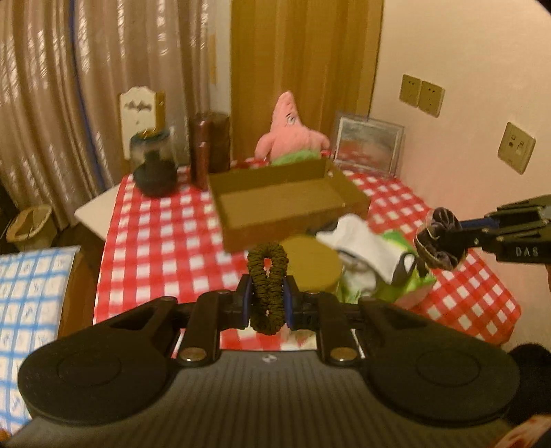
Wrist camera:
Looking through the camera, the spot at [472, 108] is about 43.2 cm away.
Looking through the camera, the spot at [171, 146] is about 60.1 cm away.
From the viewpoint of this photo, the spot at [282, 237] is 51.4 cm away.
